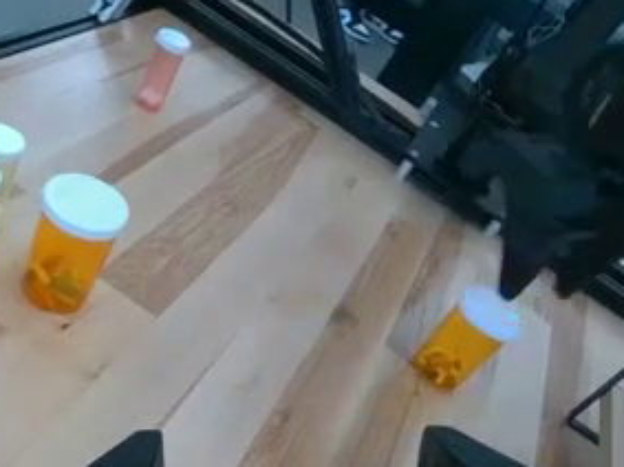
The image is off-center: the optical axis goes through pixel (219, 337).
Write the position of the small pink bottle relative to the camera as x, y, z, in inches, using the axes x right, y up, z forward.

-1.8, 9.4, 22.4

